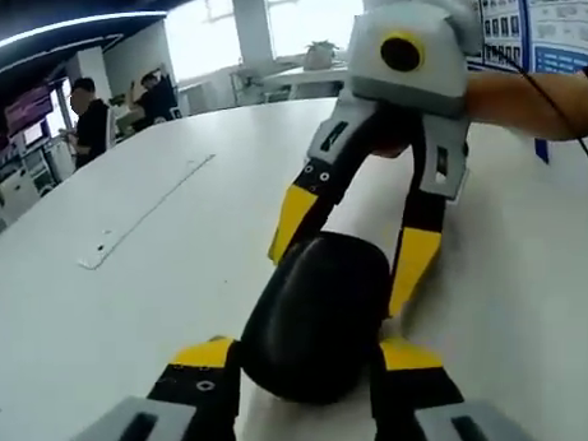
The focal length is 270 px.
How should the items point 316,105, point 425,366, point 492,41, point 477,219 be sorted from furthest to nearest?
point 492,41
point 316,105
point 477,219
point 425,366

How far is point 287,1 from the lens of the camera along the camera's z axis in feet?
11.15

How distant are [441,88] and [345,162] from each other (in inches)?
2.94

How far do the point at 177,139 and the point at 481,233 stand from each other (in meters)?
0.66

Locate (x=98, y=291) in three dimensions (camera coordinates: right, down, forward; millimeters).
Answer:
(-193, 70, 208)

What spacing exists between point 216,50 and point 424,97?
523.0cm

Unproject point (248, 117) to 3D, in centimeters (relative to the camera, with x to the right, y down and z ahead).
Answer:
(-12.1, -26.5, 65.7)

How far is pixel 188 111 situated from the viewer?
13.572 feet

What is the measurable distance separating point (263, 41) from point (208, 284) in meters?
4.85

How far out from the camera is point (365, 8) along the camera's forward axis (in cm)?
320.0

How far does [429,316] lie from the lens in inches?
5.80

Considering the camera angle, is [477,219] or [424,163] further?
[477,219]

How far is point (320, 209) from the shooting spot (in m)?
0.16

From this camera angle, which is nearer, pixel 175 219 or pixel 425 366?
pixel 425 366

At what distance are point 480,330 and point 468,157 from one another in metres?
0.28

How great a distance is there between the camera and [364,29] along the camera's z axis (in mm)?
112

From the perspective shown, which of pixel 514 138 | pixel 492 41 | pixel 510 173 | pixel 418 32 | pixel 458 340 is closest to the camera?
pixel 418 32

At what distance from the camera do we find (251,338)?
0.337 ft

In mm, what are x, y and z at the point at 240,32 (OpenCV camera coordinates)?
(-982, -3307, 3846)

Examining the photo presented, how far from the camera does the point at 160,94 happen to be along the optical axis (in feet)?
9.02

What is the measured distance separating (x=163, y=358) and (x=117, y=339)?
51 millimetres

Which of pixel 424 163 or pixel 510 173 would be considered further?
pixel 510 173

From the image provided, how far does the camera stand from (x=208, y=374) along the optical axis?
3.02 inches
